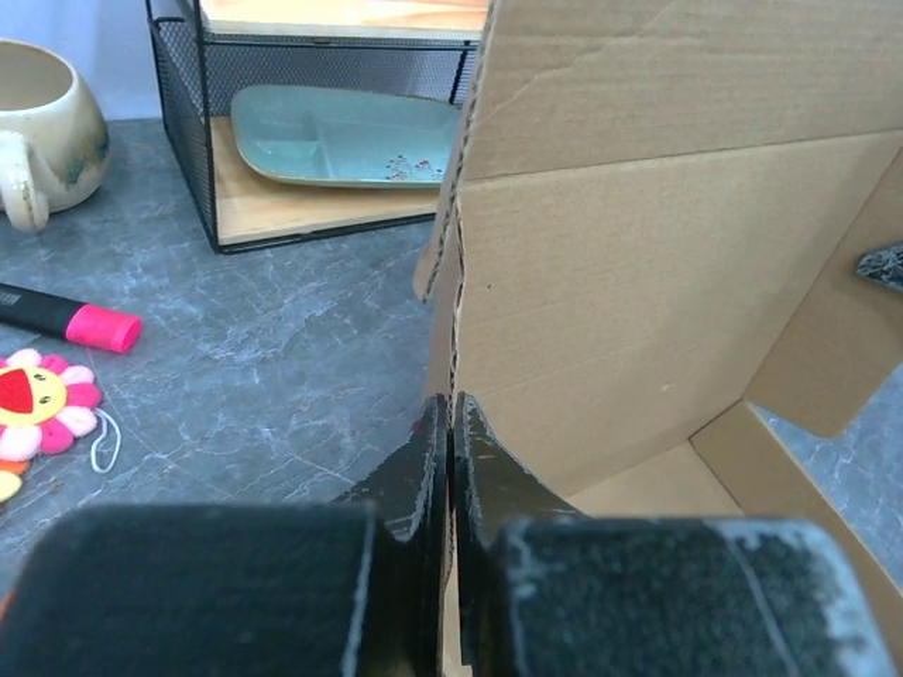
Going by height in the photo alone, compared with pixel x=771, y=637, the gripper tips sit higher.
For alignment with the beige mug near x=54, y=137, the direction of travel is left.
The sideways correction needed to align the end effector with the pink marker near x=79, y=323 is 22.6 centimetres to the left.
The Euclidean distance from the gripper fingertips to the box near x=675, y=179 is 11.2 centimetres.
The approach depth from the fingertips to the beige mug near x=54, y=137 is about 23.3 centimetres.
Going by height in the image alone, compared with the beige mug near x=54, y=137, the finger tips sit lower.
